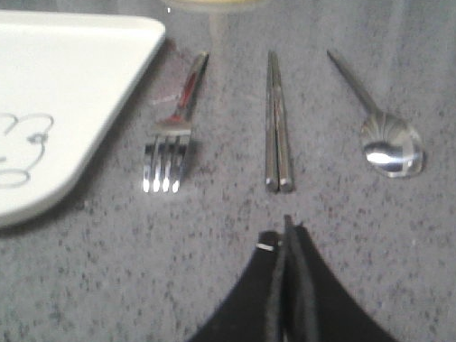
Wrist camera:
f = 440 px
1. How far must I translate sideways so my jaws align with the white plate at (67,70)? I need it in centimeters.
16.3 cm to the left
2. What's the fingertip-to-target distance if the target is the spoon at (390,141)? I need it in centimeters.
16.9 cm
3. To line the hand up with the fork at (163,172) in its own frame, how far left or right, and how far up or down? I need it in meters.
0.064 m to the left, 0.027 m down
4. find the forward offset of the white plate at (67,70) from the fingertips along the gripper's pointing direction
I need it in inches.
9.2 in
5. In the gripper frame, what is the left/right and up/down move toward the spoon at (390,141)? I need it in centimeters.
6.4 cm to the right, 2.3 cm down
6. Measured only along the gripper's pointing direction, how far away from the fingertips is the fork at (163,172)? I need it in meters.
0.116 m
